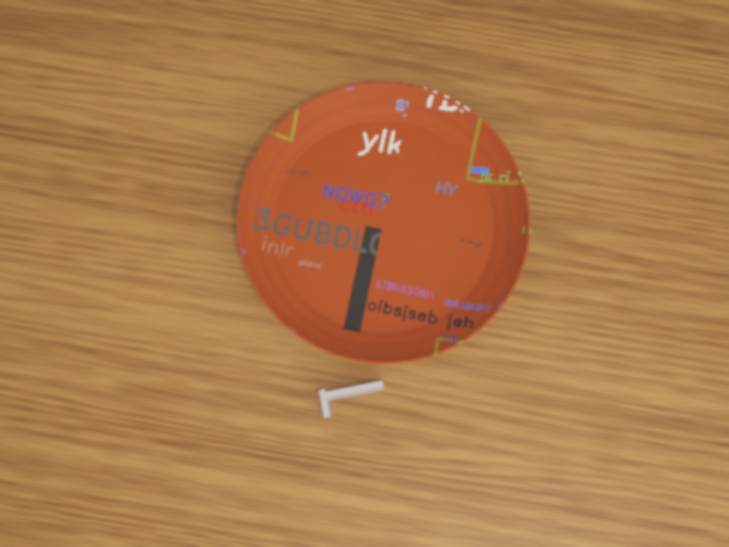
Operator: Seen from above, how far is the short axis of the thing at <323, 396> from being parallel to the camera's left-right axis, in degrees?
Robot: 76
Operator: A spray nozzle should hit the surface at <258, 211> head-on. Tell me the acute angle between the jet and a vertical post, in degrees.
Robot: 29
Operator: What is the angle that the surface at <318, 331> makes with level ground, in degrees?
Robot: 31
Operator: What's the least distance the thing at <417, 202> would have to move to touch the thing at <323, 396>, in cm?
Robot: 1.3
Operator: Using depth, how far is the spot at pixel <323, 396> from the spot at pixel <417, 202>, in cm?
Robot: 12.8
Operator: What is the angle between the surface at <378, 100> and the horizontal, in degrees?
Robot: 30
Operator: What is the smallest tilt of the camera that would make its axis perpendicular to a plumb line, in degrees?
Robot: 77
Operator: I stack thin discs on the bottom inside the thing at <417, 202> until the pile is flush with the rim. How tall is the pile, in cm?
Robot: 1.2
